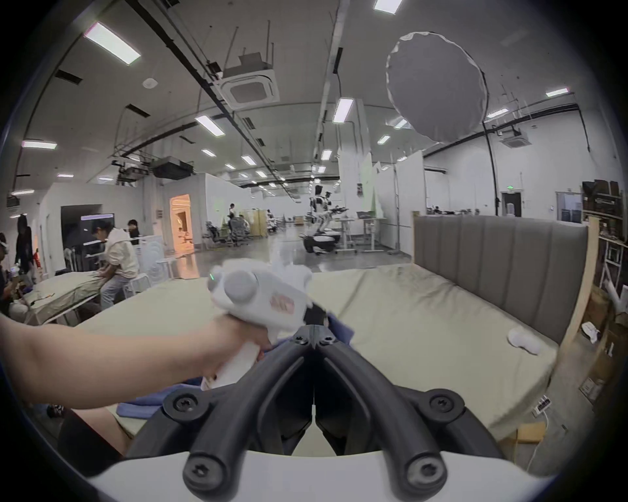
distance camera the spot at <210, 101>
Give it in feet.
13.1 ft
From where this photo was taken, how far away is the spot at <243, 196> in feet?
25.8 ft
Check the photo: how much farther is the spot at <345, 152> than the spot at <238, 102> in feet?
10.4 ft
